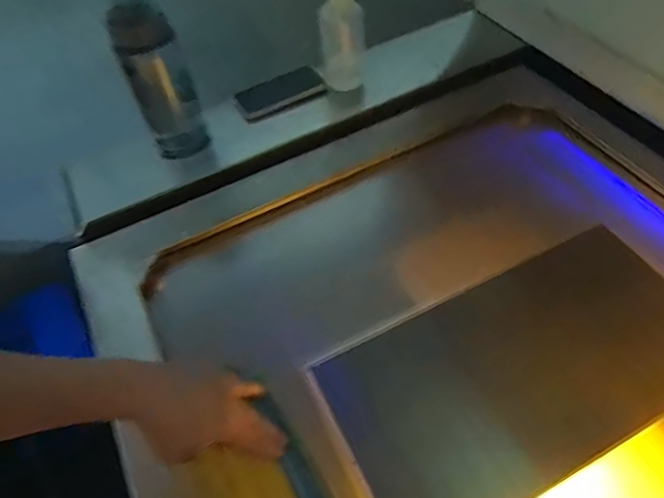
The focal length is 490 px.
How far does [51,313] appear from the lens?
4.119 ft

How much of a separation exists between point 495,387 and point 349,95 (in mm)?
539

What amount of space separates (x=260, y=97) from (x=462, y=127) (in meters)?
0.361

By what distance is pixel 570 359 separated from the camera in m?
0.670

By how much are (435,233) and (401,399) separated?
40.4 centimetres

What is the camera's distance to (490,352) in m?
0.690

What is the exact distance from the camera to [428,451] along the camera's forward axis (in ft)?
2.239

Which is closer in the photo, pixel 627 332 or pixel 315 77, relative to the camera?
pixel 627 332

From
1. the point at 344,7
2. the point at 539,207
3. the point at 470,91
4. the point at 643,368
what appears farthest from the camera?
the point at 539,207

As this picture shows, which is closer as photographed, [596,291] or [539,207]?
[596,291]

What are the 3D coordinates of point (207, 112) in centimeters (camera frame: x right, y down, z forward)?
(-20.5, -22.4, 79.3)

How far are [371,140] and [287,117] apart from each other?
0.153 metres

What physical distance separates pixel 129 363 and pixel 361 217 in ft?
1.955

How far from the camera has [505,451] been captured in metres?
0.673

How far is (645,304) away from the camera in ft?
2.105

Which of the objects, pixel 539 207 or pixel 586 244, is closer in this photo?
pixel 586 244

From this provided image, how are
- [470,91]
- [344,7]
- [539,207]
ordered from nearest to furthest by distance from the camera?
1. [344,7]
2. [470,91]
3. [539,207]

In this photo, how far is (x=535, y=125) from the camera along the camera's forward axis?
88.3 centimetres

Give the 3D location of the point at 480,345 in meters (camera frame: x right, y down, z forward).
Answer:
(0.210, 0.136, 0.692)

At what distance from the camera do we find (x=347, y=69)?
86.0 cm

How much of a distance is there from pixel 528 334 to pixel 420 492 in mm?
261

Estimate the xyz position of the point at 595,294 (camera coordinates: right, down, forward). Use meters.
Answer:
(0.355, 0.061, 0.661)

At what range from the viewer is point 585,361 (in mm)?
664
